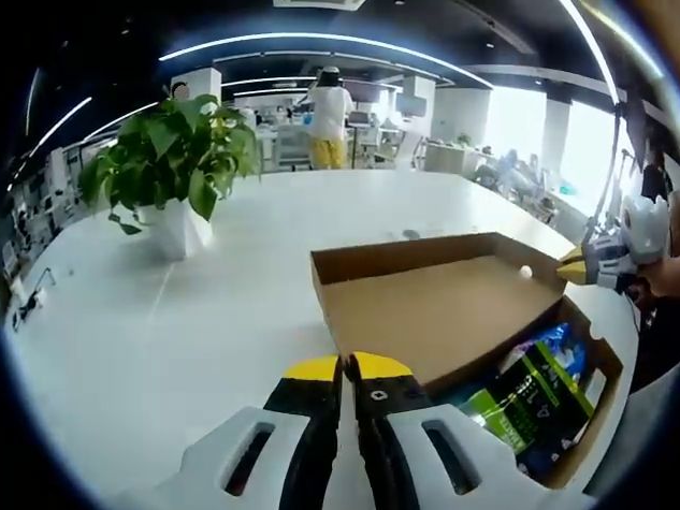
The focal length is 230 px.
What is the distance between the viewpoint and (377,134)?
4100mm

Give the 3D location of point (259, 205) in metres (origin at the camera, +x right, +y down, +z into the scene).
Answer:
(-0.220, -0.134, 0.581)

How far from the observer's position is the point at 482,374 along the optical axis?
15.7cm

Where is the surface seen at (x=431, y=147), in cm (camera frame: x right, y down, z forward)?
(172.1, -204.9, 372.3)

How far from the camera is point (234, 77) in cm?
405.2

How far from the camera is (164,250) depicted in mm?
353

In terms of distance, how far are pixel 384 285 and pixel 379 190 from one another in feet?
1.767

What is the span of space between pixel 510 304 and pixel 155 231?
555 millimetres

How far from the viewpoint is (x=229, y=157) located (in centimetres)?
33.8

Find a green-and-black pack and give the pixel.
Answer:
(523, 401)

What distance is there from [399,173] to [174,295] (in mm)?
952

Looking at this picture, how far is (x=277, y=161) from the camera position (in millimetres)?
2775

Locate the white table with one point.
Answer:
(158, 320)

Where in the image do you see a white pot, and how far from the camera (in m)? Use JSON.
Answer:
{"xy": [182, 232], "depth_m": 0.339}

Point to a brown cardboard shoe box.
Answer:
(601, 397)

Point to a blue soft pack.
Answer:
(550, 341)

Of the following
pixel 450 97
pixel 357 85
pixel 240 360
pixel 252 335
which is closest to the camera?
pixel 240 360

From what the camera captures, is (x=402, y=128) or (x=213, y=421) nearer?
(x=213, y=421)

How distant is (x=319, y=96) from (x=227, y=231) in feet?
7.637

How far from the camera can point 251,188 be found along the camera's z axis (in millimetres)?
710

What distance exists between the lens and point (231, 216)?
0.526 meters

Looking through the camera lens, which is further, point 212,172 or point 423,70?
point 423,70
